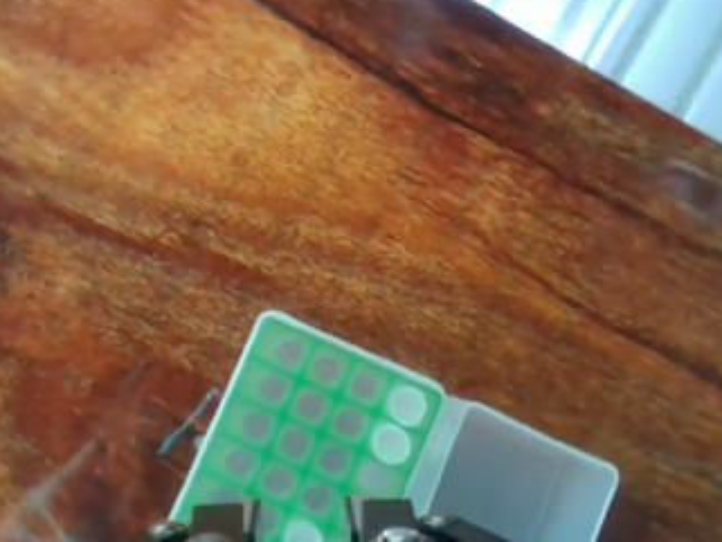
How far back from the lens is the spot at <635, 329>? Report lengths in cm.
57.4
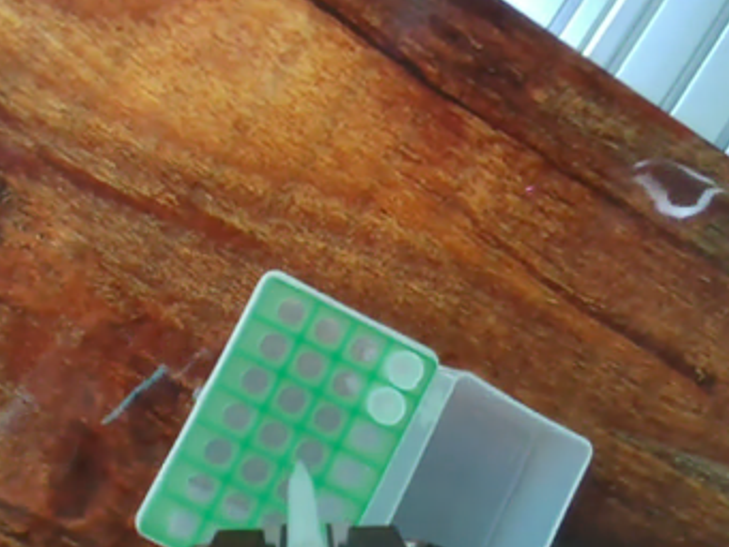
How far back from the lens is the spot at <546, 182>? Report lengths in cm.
56.6
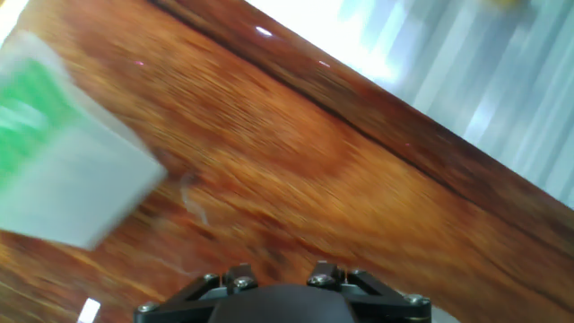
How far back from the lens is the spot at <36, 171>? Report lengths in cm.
33.6
